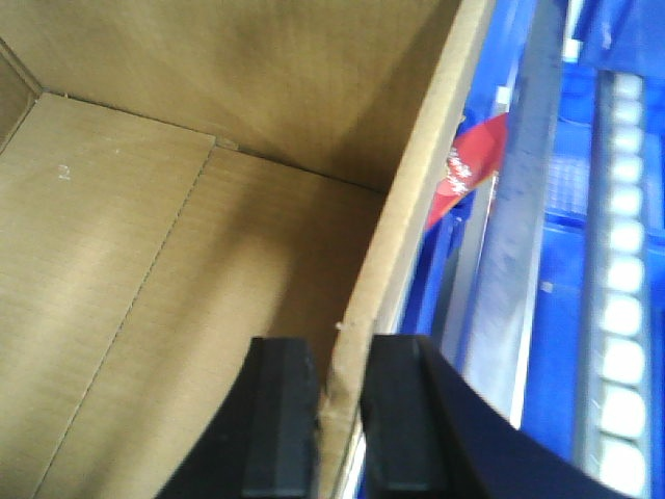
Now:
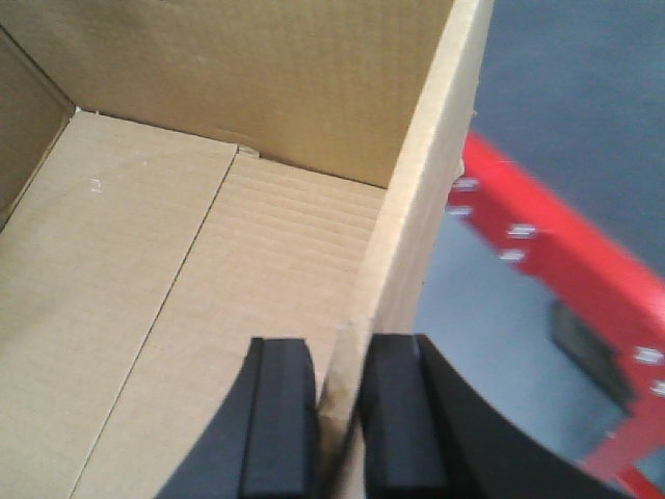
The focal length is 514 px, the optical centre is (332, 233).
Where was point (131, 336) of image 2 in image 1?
[99, 335]
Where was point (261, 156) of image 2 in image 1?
[239, 149]
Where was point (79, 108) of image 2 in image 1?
[46, 90]
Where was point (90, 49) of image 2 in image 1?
[60, 29]
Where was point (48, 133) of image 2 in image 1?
[10, 114]
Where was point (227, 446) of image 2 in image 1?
on the gripper
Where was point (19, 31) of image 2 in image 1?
out of view
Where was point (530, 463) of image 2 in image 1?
on the gripper
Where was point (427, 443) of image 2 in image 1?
on the gripper
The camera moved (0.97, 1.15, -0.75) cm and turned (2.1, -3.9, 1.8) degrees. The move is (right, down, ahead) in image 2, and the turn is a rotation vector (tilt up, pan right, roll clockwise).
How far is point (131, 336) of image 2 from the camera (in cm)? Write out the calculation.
In image 1: (99, 335)
Lens distortion: small
With the camera's turn undone = (99, 335) rotated by (-2.1, 3.9, -1.8) degrees = (142, 358)
Parallax in y = 358 - 336 = 22 px
Pixels from centre = 358 - 233 = 125 px
Depth = (focal length * move down - pixels from centre * move ahead) / parallax = (514 * 1.15 - 125 * (-0.75)) / 22 = (591.1 - (-93.75)) / 22 = 684.85 / 22 = 31.1 cm
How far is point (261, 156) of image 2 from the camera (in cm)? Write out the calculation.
In image 1: (239, 149)
Lens distortion: small
With the camera's turn undone = (239, 149) rotated by (-2.1, 3.9, -1.8) degrees = (273, 171)
Parallax in y = 171 - 156 = 15 px
Pixels from centre = 171 - 233 = -62 px
Depth = (focal length * move down - pixels from centre * move ahead) / parallax = (514 * 1.15 - (-62) * (-0.75)) / 15 = (591.1 - 46.5) / 15 = 544.6 / 15 = 36.3 cm
